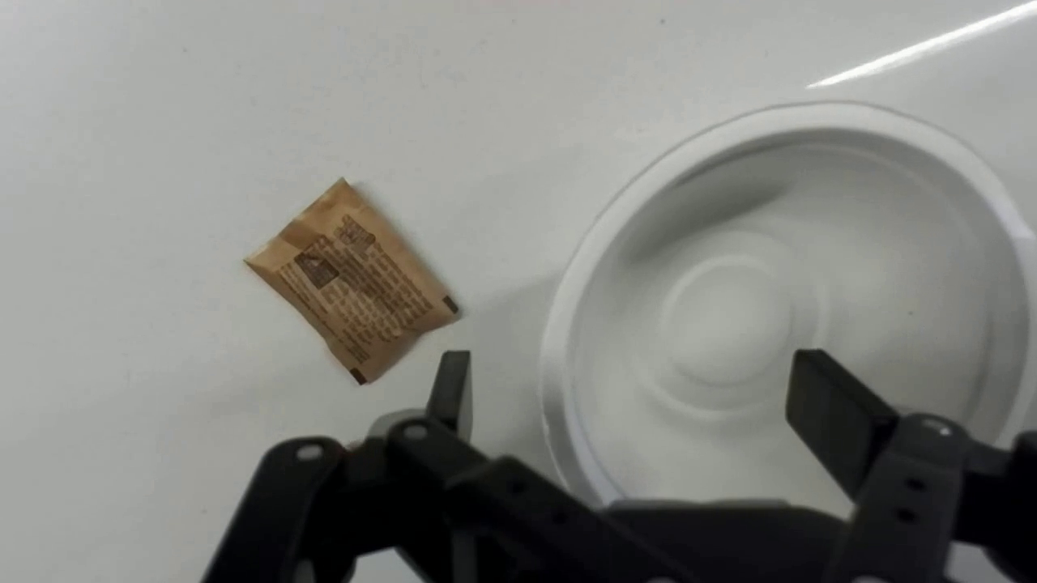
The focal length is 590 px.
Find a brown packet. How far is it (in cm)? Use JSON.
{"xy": [354, 283], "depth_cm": 21.0}
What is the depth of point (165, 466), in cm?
22.9
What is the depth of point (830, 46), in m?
0.21
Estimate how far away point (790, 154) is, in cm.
21.0
